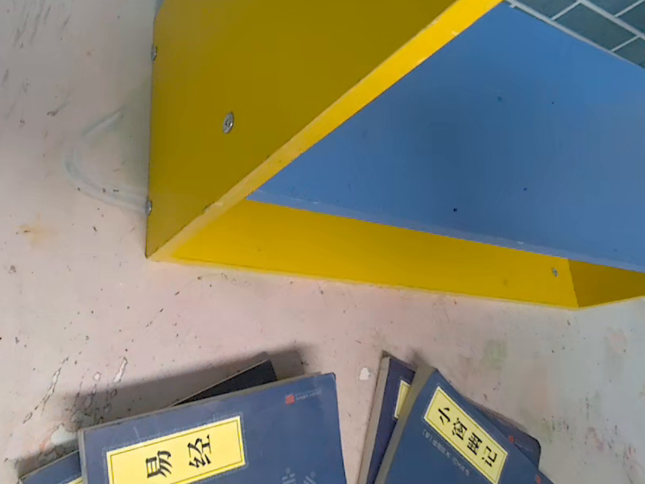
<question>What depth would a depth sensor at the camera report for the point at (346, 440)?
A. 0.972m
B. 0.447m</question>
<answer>B</answer>
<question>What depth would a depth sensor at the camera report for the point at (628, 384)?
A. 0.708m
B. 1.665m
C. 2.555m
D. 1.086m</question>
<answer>A</answer>
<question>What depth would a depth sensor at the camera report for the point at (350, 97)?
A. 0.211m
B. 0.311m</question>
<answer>A</answer>
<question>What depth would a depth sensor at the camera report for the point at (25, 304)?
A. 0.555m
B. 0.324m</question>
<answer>B</answer>
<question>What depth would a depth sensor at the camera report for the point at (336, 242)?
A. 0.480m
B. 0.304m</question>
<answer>A</answer>
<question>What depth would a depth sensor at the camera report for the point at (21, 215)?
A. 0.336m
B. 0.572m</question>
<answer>A</answer>
